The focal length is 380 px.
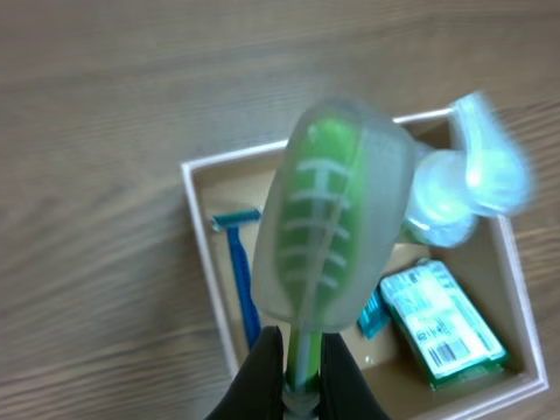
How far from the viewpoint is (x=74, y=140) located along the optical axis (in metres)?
0.301

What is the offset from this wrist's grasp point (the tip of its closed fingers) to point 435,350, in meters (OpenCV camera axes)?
(0.103, 0.064, 0.161)

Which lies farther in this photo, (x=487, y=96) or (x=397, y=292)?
(x=487, y=96)

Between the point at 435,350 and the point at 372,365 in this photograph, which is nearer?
the point at 435,350

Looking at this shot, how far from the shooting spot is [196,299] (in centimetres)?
30.5

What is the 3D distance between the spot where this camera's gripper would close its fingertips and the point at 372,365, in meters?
0.255

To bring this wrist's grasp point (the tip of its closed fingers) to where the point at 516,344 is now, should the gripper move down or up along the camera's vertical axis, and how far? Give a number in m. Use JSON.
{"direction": "down", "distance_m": 0.056}

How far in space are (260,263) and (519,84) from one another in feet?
1.269

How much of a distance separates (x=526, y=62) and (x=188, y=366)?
1.378 ft

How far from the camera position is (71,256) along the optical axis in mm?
295

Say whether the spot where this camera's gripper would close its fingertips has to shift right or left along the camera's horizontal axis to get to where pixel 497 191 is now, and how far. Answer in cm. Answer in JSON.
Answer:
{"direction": "right", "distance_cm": 8.9}

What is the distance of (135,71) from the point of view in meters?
0.310

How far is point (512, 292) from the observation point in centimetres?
23.3

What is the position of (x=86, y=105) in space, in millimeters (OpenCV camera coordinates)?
(-149, -81, 304)

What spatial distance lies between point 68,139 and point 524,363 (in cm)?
36.3

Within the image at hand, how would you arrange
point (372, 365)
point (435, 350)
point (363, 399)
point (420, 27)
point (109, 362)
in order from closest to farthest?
point (363, 399) → point (435, 350) → point (109, 362) → point (372, 365) → point (420, 27)

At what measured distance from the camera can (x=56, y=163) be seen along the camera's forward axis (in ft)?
0.978

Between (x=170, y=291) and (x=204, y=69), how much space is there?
0.594ft

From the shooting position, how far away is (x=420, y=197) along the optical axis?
0.204m

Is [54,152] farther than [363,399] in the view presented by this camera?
Yes

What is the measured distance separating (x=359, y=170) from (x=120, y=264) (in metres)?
0.272

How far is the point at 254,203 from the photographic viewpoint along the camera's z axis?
315 millimetres

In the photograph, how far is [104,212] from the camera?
0.985 feet

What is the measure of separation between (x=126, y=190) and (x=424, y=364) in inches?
10.10

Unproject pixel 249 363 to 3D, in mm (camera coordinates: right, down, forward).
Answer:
(-6, 30, 74)

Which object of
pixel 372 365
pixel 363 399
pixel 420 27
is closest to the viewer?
pixel 363 399

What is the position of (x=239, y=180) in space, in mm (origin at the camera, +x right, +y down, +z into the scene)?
(-32, -24, 314)
